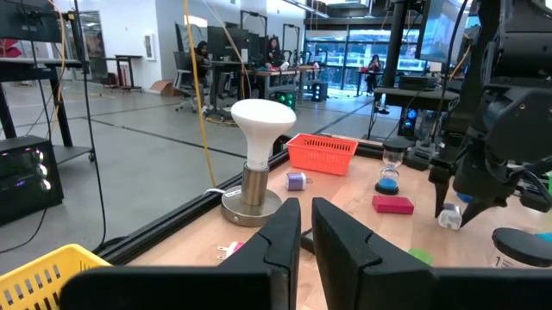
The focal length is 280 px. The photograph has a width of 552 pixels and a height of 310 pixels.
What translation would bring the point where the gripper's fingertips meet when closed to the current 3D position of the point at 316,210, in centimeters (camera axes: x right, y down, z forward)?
(0.3, -0.1, -1.5)

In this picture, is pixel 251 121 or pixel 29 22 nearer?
pixel 251 121

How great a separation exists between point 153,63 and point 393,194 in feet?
19.853

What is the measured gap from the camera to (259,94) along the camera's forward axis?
4349 millimetres

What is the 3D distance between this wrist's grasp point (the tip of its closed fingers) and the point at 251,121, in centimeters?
27.3

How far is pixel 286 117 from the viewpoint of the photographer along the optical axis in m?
0.396

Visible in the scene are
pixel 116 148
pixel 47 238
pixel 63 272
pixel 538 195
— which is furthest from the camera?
pixel 116 148

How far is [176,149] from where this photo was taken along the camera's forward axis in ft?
10.020

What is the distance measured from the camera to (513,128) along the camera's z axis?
291mm

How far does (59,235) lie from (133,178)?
74.5cm

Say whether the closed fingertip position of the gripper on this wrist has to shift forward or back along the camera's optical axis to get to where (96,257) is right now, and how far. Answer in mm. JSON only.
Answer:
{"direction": "forward", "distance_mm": 151}

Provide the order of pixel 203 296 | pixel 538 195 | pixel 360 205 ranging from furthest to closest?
pixel 360 205 > pixel 538 195 > pixel 203 296

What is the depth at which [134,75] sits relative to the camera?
575.7cm

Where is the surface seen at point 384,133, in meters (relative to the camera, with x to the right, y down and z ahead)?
(1.218, -0.283, 3.204)

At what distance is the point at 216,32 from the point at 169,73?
2.295 m

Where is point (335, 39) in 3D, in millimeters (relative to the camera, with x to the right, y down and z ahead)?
(992, -2084, 4857)

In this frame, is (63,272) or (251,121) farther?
(251,121)

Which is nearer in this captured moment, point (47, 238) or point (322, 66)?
point (47, 238)

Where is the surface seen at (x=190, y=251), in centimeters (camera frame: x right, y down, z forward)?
(-11.5, 12.1, 36.3)

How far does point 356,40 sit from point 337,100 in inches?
41.82

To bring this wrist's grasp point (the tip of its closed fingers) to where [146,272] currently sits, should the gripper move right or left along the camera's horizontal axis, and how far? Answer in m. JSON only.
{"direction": "left", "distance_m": 0.027}

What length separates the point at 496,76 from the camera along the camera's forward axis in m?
0.343

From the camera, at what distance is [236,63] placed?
158.35 inches

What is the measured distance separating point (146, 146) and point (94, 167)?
1.965ft

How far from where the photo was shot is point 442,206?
1.452 feet

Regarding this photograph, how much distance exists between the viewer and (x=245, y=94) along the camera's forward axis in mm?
4360

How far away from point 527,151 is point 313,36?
512.9 centimetres
